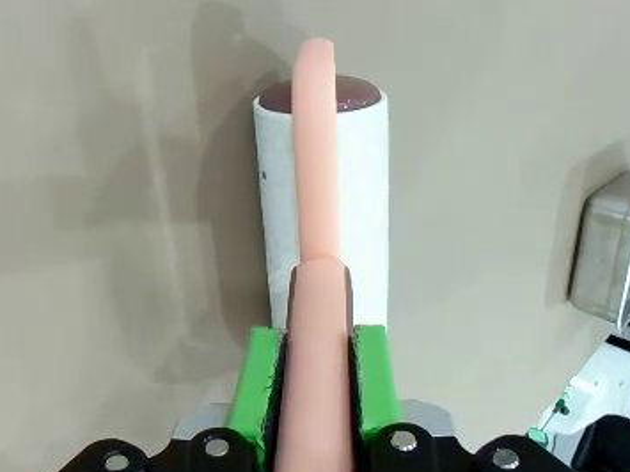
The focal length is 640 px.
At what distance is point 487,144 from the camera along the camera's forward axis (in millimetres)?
366

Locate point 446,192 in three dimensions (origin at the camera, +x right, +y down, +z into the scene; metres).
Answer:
(0.071, -0.023, 0.344)

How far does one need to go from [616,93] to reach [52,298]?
52.3cm

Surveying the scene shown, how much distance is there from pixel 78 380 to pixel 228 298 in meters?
0.066

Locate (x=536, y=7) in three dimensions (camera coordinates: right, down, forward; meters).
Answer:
(0.142, -0.143, 0.376)

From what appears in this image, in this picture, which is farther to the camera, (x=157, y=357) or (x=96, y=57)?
(x=157, y=357)

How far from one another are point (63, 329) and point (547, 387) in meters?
0.531

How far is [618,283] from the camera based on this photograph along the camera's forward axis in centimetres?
51.2

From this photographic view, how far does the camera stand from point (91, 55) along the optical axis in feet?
0.571

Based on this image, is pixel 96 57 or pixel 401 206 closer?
pixel 96 57

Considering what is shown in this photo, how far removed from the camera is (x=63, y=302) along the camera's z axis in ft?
0.625

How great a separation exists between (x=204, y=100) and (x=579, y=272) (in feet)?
1.431

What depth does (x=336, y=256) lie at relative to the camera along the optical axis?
0.173 m

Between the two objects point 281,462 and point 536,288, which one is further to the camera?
point 536,288

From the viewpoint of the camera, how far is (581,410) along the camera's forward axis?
1050 mm

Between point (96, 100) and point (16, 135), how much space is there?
2.7 cm

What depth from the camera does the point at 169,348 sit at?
0.229 meters

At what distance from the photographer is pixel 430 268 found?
353 mm

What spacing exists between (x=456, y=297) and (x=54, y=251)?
266 mm

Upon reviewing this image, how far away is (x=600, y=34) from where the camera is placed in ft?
1.555

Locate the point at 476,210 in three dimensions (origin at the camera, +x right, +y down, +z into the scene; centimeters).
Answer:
(9.6, -1.5, 37.7)

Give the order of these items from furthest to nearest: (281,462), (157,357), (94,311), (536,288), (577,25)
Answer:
(536,288), (577,25), (157,357), (94,311), (281,462)

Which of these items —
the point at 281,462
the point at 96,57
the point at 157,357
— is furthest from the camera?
the point at 157,357
